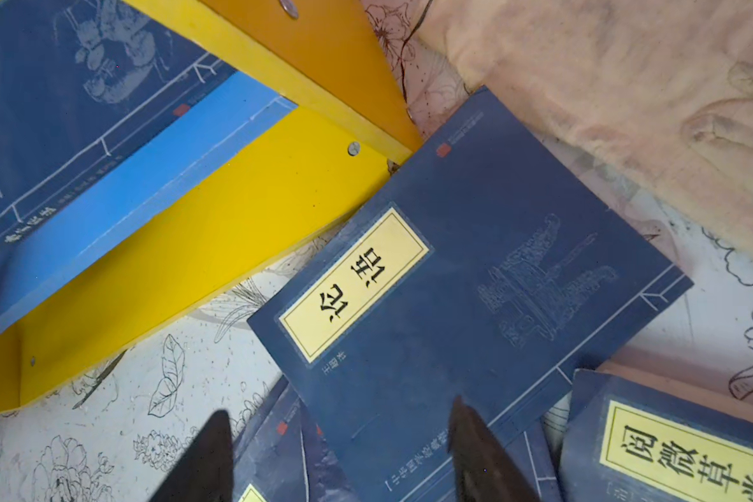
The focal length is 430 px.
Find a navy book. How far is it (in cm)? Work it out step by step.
Pixel: (484, 282)
Edges: (317, 420), (585, 187)
Apparent size = √((585 − 317)² + (420 − 187)²) = 355 px
True size ≈ 18.2 cm
Distance from the camera = focal length × true size ÷ apparent size = 430 × 18.2 ÷ 355 = 22.0 cm
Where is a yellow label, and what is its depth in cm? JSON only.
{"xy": [752, 476], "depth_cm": 16.7}
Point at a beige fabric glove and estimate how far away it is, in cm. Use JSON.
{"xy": [726, 37], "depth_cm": 20.2}
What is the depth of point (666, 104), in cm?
21.1
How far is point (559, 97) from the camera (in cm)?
23.6
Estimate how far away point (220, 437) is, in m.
0.084
